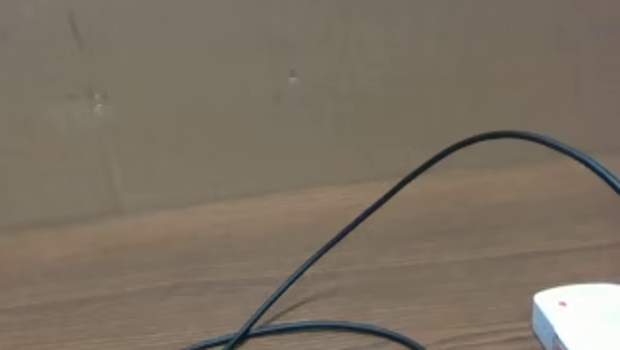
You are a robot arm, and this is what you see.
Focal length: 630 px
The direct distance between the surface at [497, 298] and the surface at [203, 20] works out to 0.347 m.
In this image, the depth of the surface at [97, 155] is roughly 0.616 m.
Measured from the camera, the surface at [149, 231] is 0.588 m away.
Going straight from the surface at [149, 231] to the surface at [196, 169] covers 0.081 m.
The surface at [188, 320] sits 0.444 m from the camera.
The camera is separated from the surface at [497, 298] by 0.434 m.
